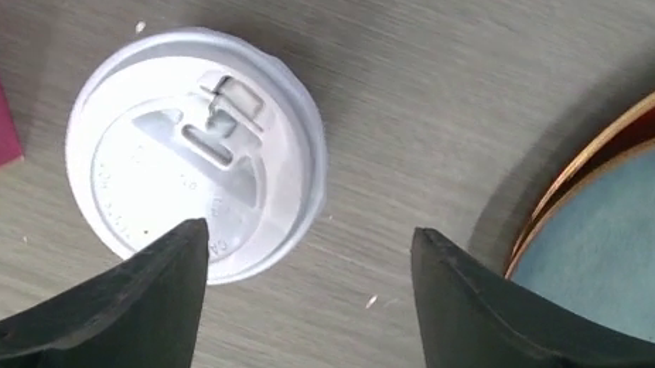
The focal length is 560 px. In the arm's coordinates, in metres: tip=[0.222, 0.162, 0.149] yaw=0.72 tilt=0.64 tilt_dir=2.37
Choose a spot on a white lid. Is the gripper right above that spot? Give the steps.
White lid: pixel (178, 138)
Spot straight below the gripper: (316, 200)
Error right in the picture ≈ -0.045 m
Error up in the picture ≈ 0.020 m
Picture right, in the arm's axes = (cos(yaw), sin(yaw)) = (cos(0.72), sin(0.72)) = (0.752, 0.659)
Picture up, in the arm's axes = (-sin(yaw), cos(yaw)) = (-0.659, 0.752)
Move = error right · picture right + error up · picture up = -0.045 · (0.752, 0.659) + 0.020 · (-0.659, 0.752) = (-0.047, -0.015) m
New position = tip + move = (0.222, 0.162) + (-0.047, -0.015) = (0.175, 0.147) m
Length of the move = √((-0.047)² + (-0.015)²) = 0.049 m
Lined up (within 0.02 m)? 0.049 ≥ 0.02, so no
